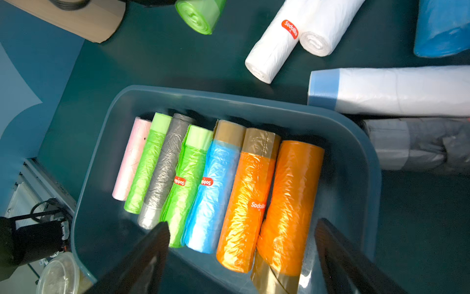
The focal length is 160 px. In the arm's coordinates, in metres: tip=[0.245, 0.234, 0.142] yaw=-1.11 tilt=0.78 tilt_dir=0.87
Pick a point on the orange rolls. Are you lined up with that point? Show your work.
Orange rolls: at (290, 198)
Spot straight below the gripper: (271, 210)
Offset right in the image ~ 0.021 m
Offset up in the image ~ 0.012 m
Image right, in the arm's axes = (cos(yaw), sin(yaw)) = (cos(-1.11), sin(-1.11)) = (0.445, -0.896)
Image up, in the arm's axes = (-sin(yaw), cos(yaw)) = (0.896, 0.445)
Move = offset right * image right + offset up * image up = 0.021 * (0.445, -0.896) + 0.012 * (0.896, 0.445) = (0.020, -0.013) m
Target = tip + move = (0.245, 0.234) + (0.020, -0.013) = (0.265, 0.221) m
Length of the move = sqrt(0.020**2 + (-0.013)**2) = 0.024 m
Lined up (within 0.02 m)? 0.024 >= 0.02, so no
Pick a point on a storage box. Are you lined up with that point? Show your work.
Storage box: at (368, 158)
Spot straight below the gripper: (271, 210)
Offset right in the image ~ 0.083 m
Offset up in the image ~ 0.045 m
Image right, in the arm's axes = (cos(yaw), sin(yaw)) = (cos(-1.11), sin(-1.11)) = (0.445, -0.896)
Image up, in the arm's axes = (-sin(yaw), cos(yaw)) = (0.896, 0.445)
Move = offset right * image right + offset up * image up = 0.083 * (0.445, -0.896) + 0.045 * (0.896, 0.445) = (0.077, -0.054) m
Target = tip + move = (0.245, 0.234) + (0.077, -0.054) = (0.322, 0.180) m
Length of the move = sqrt(0.077**2 + (-0.054)**2) = 0.094 m
Lined up (within 0.02 m)? 0.094 >= 0.02, so no
